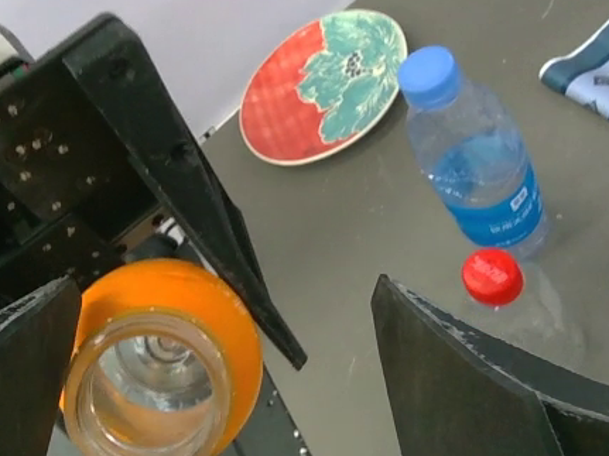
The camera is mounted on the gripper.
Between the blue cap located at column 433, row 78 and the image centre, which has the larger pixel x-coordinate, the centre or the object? the object
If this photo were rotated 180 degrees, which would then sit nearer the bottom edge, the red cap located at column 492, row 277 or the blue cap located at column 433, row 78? the blue cap
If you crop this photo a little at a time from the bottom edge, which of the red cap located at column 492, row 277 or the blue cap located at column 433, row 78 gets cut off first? the red cap
